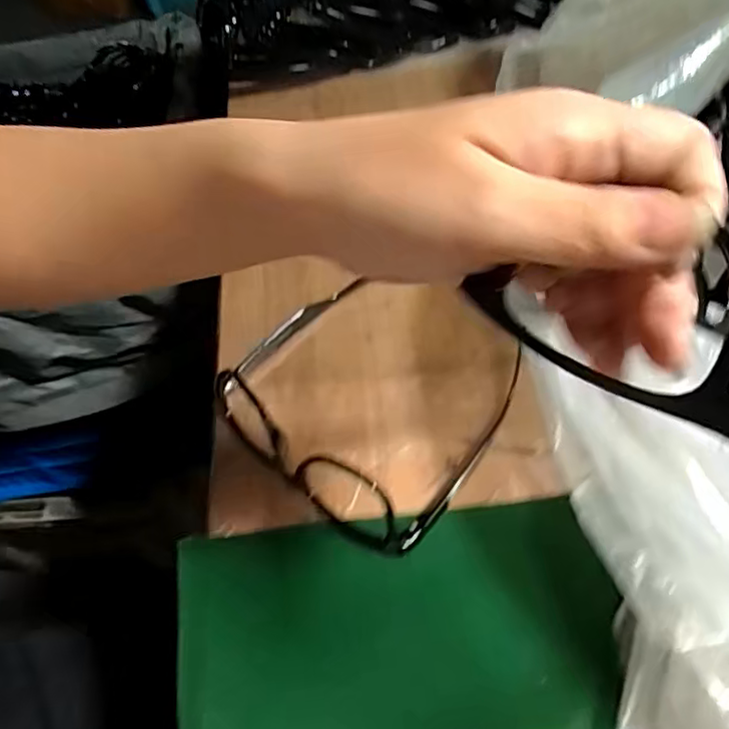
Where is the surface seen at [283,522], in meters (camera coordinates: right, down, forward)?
(-0.043, 0.083, 0.340)

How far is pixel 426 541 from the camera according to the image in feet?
1.07

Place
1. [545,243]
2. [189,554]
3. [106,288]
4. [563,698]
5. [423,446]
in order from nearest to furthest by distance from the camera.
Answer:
[545,243]
[106,288]
[563,698]
[189,554]
[423,446]

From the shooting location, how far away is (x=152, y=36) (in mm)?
761

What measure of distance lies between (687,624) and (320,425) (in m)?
0.21

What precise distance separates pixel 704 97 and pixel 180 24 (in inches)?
26.15

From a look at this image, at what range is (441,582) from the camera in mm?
320

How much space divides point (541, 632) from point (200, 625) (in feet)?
0.54

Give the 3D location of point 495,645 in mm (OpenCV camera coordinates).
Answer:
(64, 135, 307)

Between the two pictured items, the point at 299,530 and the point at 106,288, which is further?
the point at 299,530

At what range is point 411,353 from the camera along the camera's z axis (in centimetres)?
39.3

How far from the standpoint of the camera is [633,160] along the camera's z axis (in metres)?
0.15

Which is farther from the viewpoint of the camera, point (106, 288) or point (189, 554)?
point (189, 554)

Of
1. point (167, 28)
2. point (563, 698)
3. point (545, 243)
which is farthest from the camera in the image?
point (167, 28)

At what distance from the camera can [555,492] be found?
340mm

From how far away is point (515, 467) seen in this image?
34.8 centimetres

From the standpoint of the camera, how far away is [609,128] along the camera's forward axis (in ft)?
0.49

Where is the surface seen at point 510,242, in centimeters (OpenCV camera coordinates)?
(3.6, -3.0, 14.9)

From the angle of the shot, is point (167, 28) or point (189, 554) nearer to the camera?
point (189, 554)

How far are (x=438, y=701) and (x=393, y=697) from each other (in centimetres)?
2.1

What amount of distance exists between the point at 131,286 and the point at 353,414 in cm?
15.8

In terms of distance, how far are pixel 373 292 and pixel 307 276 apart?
0.05 meters

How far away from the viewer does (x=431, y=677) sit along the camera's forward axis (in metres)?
0.30
